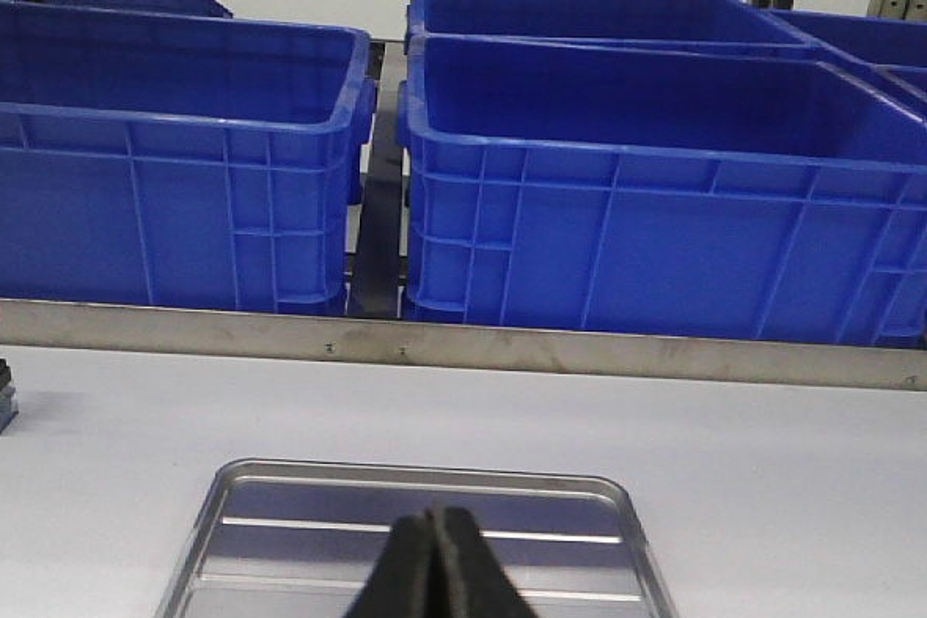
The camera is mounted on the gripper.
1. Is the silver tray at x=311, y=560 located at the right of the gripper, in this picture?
Nope.
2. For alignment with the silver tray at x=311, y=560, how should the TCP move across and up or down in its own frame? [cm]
Left 5.9 centimeters; down 16.1 centimeters.
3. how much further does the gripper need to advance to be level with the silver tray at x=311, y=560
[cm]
23.3 centimeters.
